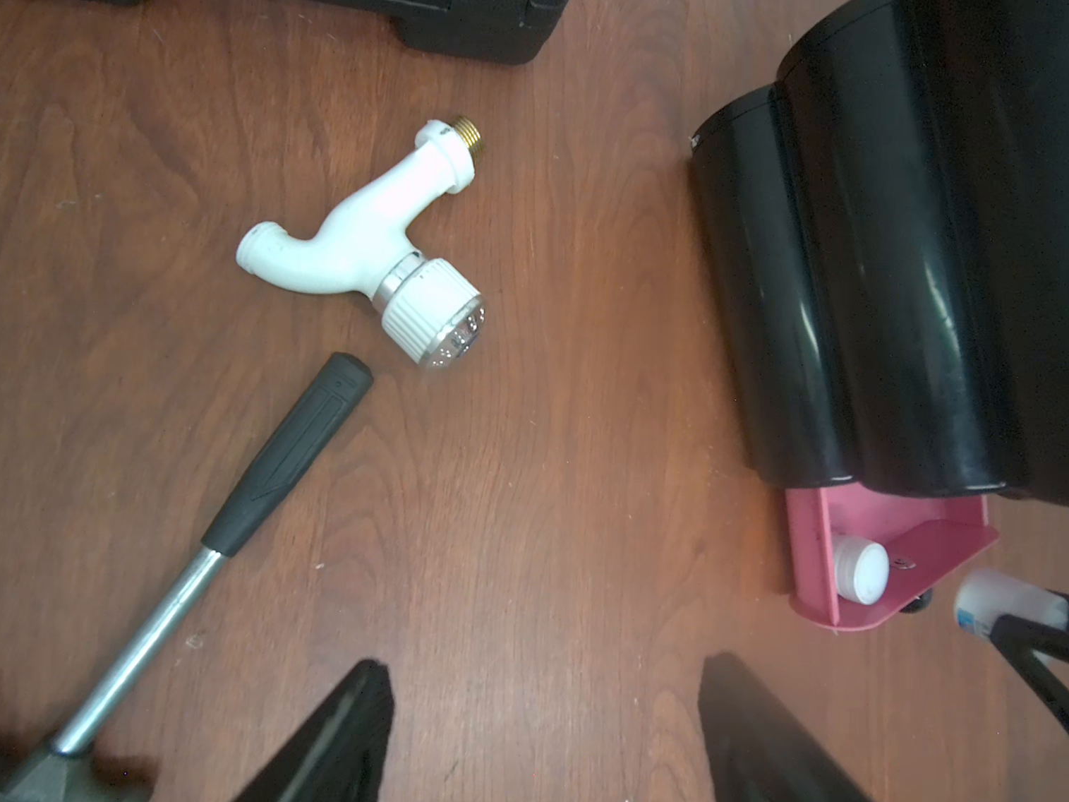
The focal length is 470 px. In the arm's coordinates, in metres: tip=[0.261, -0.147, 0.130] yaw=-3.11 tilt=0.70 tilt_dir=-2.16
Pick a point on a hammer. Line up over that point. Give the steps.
Hammer: pixel (46, 785)
Going straight down, the gripper lands at: (426, 550)
Gap right in the picture ≈ -0.113 m
Gap up in the picture ≈ -0.050 m
Picture right, in the arm's axes = (cos(yaw), sin(yaw)) = (cos(-3.11), sin(-3.11)) = (-1.000, -0.032)
Picture up, in the arm's axes = (-sin(yaw), cos(yaw)) = (0.032, -1.000)
Move = gap right × picture right + gap up × picture up = -0.113 × (-1.000, -0.032) + (-0.050) × (0.032, -1.000) = (0.111, 0.054) m
New position = tip + move = (0.261, -0.147) + (0.111, 0.054) = (0.372, -0.093) m
Length of the move = √(0.111² + 0.054²) = 0.123 m
Lined up to begin with (within 0.02 m)? 0.123 ≥ 0.02, so no
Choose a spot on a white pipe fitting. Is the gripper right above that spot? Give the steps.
White pipe fitting: pixel (360, 255)
Going straight down, the gripper lands at: (426, 550)
Gap right in the picture ≈ -0.031 m
Gap up in the picture ≈ 0.110 m
Picture right, in the arm's axes = (cos(yaw), sin(yaw)) = (cos(-3.11), sin(-3.11)) = (-1.000, -0.032)
Picture up, in the arm's axes = (-sin(yaw), cos(yaw)) = (0.032, -1.000)
Move = gap right × picture right + gap up × picture up = -0.031 × (-1.000, -0.032) + 0.110 × (0.032, -1.000) = (0.035, -0.109) m
New position = tip + move = (0.261, -0.147) + (0.035, -0.109) = (0.296, -0.256) m
Length of the move = √(0.035² + (-0.109)²) = 0.114 m
Lined up (within 0.02 m)? 0.114 ≥ 0.02, so no
